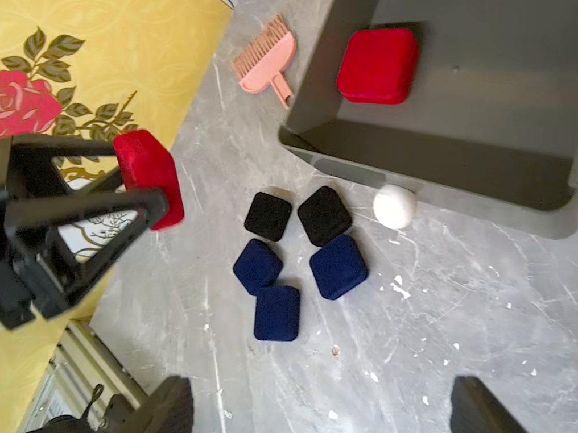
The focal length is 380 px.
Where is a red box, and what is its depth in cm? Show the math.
Location: (380, 55)
Edge pixels: (375, 103), (380, 29)
Span in pixels = √((380 - 375)² + (103 - 29)²) = 74 px
Physical span ≈ 5.8 cm
Distance = focal length · physical span / span in pixels = 380 · 5.8 / 74 = 29.8 cm
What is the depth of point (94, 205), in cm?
22.1
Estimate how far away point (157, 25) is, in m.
0.740
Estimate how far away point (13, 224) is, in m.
0.198
